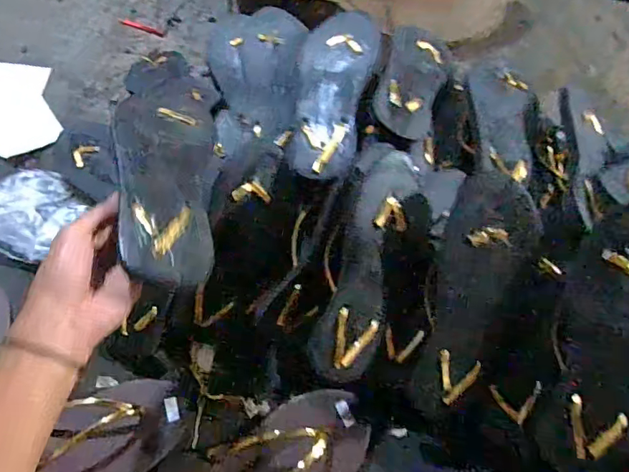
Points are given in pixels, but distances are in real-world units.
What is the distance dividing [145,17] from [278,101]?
0.432 meters

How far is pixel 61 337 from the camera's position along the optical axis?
0.317 m

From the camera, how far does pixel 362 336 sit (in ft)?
1.672

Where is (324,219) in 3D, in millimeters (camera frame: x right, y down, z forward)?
(9, -19, 534)

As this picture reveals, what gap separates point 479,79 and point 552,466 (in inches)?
16.79

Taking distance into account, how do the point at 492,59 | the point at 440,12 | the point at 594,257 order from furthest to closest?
the point at 440,12
the point at 492,59
the point at 594,257

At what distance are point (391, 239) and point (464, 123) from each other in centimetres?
18.5

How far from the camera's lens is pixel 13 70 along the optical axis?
74.6 cm

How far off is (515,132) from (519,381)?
275mm

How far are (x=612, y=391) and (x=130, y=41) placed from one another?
816 mm

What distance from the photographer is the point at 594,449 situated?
0.492 m

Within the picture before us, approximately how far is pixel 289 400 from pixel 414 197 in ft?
0.839

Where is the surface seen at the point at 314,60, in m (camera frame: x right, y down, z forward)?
(-0.001, -0.211, 0.585)

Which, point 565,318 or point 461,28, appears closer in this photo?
point 565,318

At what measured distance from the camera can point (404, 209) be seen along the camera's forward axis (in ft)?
1.640

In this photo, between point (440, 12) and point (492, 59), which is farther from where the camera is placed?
point (440, 12)

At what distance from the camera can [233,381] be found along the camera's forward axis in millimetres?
549

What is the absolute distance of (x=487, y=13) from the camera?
765mm

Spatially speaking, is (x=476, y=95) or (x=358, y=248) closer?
(x=358, y=248)

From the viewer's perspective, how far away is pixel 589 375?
498 mm

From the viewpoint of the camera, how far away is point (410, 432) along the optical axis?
0.553m

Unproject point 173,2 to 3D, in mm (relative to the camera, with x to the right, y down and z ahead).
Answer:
(-260, -430, 860)

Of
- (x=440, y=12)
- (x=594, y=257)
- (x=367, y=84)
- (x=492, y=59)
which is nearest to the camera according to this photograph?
(x=594, y=257)
